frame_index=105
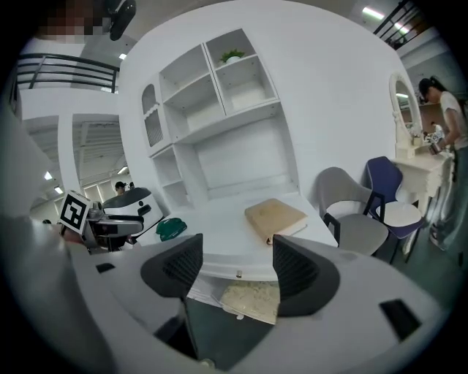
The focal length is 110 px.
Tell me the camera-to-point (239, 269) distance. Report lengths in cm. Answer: The distance from the camera to point (239, 269) is 33.6 centimeters.
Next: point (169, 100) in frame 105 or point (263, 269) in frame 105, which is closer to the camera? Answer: Of point (169, 100) in frame 105 and point (263, 269) in frame 105, the shallower in depth is point (263, 269) in frame 105.
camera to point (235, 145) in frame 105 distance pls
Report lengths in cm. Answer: The distance from the camera to point (235, 145) in frame 105 is 82.2 centimeters.
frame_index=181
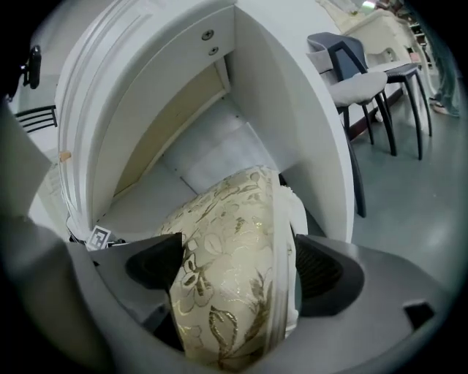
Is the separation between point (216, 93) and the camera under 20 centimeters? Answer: nope
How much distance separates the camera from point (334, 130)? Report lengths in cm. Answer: The range from the camera to point (334, 130) is 8.2 centimeters.
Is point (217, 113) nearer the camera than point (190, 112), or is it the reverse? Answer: Between point (217, 113) and point (190, 112), the one closer to the camera is point (190, 112).
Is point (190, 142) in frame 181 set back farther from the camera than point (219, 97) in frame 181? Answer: yep
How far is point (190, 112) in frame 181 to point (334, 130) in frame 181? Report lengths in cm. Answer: Going straight from point (190, 112) in frame 181 to point (334, 130) in frame 181 covers 34.7 centimeters.
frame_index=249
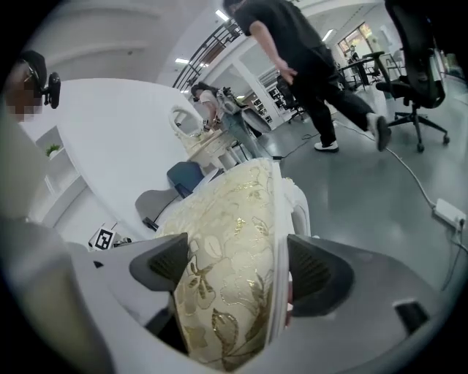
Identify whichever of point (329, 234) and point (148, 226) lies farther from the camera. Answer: Between point (329, 234) and point (148, 226), the greater distance from the camera belongs to point (148, 226).
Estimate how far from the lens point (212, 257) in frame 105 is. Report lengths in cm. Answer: The depth of point (212, 257) in frame 105 is 35.3 centimeters.
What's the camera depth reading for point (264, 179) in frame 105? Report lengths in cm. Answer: The range from the camera to point (264, 179) in frame 105 is 82.3 centimeters.
